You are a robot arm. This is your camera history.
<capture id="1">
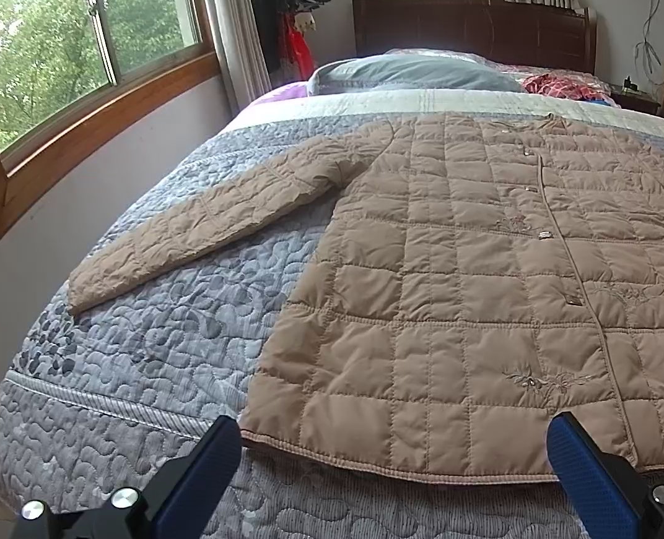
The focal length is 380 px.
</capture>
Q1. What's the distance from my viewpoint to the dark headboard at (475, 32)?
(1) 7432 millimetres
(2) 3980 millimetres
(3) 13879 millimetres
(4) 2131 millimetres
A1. 4

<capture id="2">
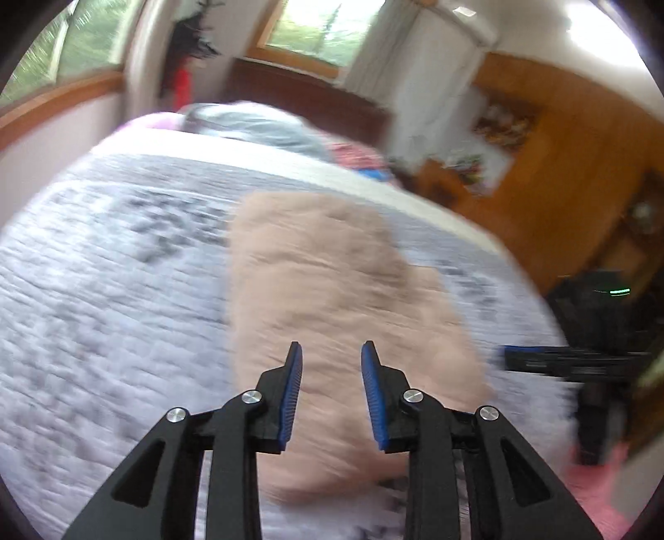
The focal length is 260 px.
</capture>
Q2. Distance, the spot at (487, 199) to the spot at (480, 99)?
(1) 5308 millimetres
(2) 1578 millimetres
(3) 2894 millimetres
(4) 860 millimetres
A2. 2

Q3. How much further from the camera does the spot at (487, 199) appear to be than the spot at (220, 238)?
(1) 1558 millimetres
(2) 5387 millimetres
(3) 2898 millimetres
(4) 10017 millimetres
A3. 1

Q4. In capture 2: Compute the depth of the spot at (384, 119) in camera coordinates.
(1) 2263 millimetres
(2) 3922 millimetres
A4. 1

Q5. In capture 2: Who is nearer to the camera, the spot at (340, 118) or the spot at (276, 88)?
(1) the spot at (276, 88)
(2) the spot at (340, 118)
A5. 1

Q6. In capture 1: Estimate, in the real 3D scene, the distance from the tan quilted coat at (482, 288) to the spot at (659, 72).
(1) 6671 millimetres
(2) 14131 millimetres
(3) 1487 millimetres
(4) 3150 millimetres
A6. 4

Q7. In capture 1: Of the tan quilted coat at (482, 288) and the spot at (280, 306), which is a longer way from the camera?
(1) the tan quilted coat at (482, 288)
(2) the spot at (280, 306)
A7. 2

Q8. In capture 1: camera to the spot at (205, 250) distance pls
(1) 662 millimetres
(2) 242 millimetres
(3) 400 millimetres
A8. 3

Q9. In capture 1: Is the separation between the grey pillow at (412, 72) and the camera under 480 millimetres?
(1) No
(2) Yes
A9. 1

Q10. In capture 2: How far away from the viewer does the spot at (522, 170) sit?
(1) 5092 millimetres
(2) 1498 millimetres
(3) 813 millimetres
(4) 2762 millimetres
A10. 2

